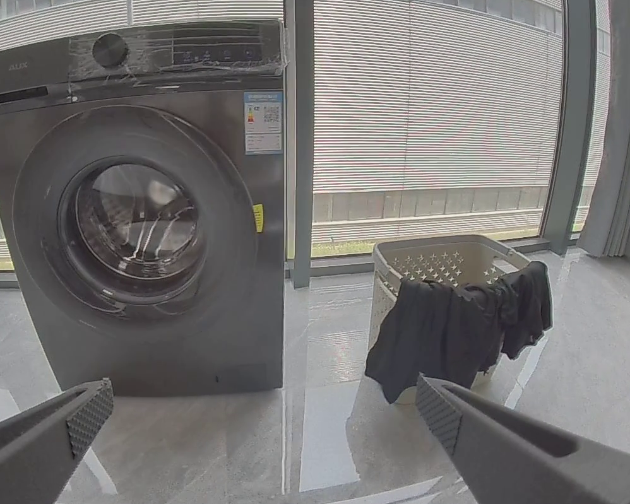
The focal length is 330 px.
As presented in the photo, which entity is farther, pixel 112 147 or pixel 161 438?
pixel 161 438

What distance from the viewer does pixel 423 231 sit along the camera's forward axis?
1536 mm

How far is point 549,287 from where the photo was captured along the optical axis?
2.376 ft

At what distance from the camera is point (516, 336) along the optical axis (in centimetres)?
72.3

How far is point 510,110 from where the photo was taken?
4.558 ft

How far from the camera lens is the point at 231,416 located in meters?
0.73

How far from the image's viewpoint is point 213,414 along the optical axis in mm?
729

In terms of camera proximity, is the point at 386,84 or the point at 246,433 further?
the point at 386,84

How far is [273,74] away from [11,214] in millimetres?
569

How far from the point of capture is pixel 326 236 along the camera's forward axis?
4.632 feet

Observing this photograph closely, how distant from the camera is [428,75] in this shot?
4.008 ft

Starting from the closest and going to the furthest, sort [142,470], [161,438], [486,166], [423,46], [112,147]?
[112,147]
[142,470]
[161,438]
[423,46]
[486,166]

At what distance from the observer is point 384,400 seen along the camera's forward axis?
31.90 inches

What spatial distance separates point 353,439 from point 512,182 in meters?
1.47

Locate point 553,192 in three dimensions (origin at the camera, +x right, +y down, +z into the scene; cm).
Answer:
(133.7, -29.5, 162.9)

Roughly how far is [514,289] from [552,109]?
4.542 feet

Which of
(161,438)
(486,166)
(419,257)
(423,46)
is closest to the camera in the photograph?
(161,438)

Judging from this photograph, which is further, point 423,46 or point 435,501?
point 423,46

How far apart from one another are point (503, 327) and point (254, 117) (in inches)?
26.04

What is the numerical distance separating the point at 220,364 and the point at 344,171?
893 millimetres

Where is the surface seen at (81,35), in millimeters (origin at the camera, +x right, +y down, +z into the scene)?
(-379, -361, 385)

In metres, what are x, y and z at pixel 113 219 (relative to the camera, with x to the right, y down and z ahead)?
(-0.394, -0.058, 0.565)

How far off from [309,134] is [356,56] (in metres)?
0.40
